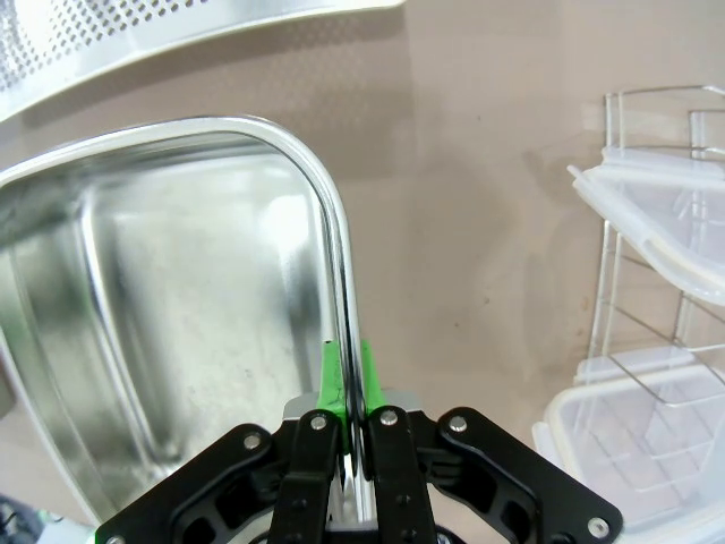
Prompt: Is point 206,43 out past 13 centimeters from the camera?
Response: Yes.

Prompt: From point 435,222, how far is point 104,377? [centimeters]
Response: 28.9 centimeters.

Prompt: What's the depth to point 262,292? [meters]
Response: 0.273 meters.

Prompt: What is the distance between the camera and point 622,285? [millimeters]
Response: 272 millimeters.

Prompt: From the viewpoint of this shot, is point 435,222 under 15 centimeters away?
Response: No.

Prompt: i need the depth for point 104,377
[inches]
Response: 11.5 inches.

